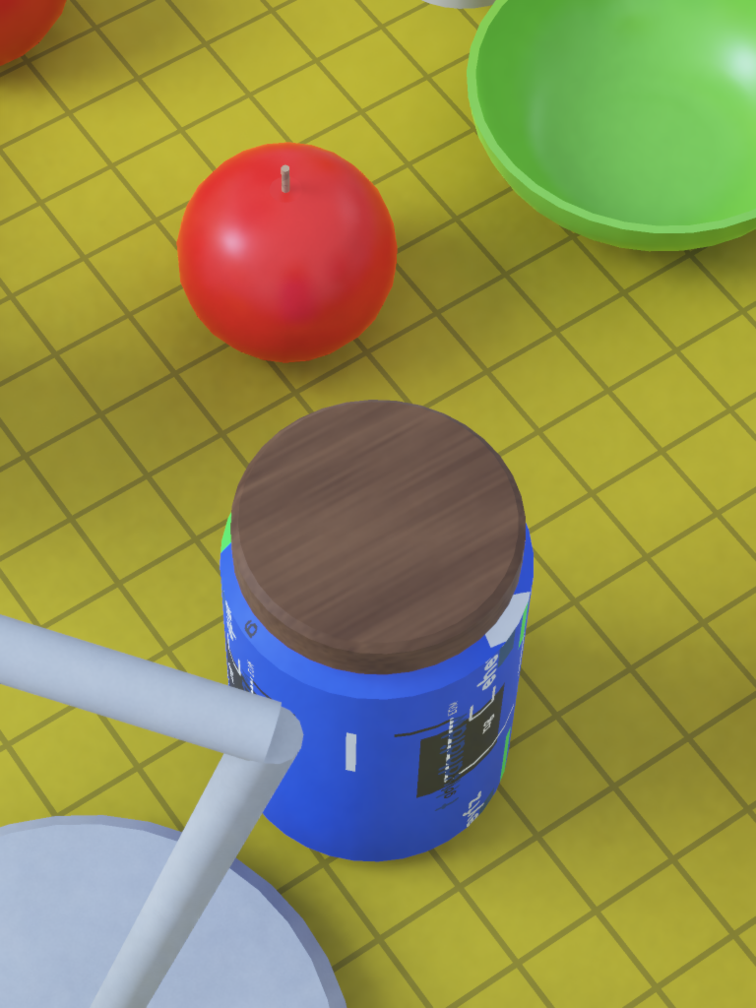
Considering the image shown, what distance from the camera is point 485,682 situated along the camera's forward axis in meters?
0.64

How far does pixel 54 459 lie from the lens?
787 mm

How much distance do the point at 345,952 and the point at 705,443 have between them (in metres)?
0.20

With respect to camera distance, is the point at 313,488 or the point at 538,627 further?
the point at 538,627

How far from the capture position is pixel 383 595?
618mm

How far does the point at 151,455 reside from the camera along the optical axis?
2.587 ft

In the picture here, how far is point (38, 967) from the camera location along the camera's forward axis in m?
0.68

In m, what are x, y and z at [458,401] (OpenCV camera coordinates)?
(0.025, -0.033, 0.801)

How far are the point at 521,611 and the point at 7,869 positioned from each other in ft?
0.55

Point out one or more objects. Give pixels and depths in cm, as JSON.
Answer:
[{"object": "bowl", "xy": [623, 115], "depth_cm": 85.8}]

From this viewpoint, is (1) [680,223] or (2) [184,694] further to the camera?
(1) [680,223]

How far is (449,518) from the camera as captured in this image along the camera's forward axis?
63.0 cm

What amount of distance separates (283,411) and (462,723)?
17.6 cm

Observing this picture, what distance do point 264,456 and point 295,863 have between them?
0.14 meters

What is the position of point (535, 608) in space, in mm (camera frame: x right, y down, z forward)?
(47, 32, 762)

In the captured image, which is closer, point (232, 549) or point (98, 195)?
point (232, 549)

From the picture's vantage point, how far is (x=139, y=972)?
0.57 meters

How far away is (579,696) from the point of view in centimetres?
74.7
